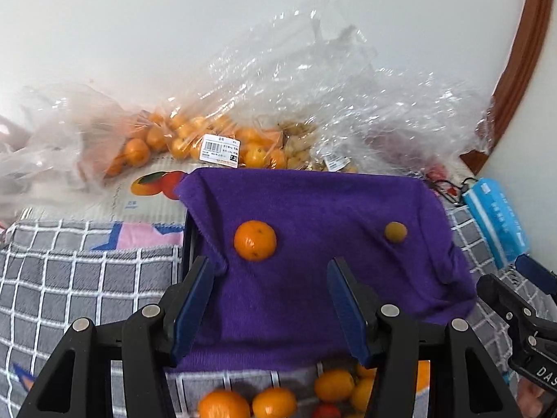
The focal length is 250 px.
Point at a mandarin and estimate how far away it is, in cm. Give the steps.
Position in the image: (254, 240)
Opposite edges: (232, 241), (277, 241)
Apparent span = 277 - 232 = 45 px
Actual span ~ 4.4 cm
Distance = focal length * actual span / apparent span = 250 * 4.4 / 45 = 24.4 cm
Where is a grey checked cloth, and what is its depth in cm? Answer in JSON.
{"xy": [70, 282], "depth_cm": 19.6}
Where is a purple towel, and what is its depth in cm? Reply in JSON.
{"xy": [315, 200], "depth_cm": 31.5}
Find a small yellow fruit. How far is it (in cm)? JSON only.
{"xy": [395, 232], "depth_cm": 28.1}
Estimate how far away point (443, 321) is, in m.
0.195
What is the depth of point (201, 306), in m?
0.090
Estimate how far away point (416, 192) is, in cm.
32.6
